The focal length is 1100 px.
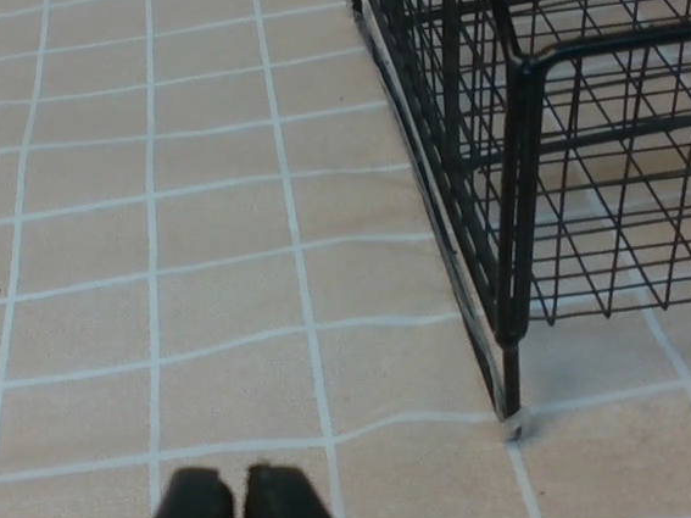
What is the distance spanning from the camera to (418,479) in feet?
0.925

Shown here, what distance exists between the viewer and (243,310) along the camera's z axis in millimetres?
333

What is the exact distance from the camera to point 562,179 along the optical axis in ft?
1.146

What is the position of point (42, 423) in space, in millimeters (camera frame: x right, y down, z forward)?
(-85, 47, 303)

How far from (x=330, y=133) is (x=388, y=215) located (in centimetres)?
5.2

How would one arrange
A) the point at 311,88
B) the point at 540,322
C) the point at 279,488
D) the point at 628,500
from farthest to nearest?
the point at 311,88
the point at 540,322
the point at 628,500
the point at 279,488

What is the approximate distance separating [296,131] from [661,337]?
153mm

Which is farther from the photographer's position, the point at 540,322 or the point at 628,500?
the point at 540,322

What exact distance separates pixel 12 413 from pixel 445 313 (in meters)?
0.129

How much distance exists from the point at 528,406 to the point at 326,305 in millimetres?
69

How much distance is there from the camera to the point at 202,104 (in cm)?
42.4

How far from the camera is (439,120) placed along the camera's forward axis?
319 mm

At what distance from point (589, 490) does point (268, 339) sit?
0.099 meters

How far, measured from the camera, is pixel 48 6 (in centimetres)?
49.4

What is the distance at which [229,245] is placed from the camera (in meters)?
0.357

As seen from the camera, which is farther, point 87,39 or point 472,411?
point 87,39

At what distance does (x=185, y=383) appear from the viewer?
1.020 ft

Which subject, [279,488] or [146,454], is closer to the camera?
[279,488]

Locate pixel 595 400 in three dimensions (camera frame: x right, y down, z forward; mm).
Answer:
(65, 37, 299)

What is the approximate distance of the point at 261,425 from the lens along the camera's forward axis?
29.7cm

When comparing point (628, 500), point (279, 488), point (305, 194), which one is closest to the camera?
point (279, 488)

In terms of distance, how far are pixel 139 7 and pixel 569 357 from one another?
0.888ft

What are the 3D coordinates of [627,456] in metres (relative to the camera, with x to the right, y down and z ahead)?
(0.069, 0.049, 0.284)
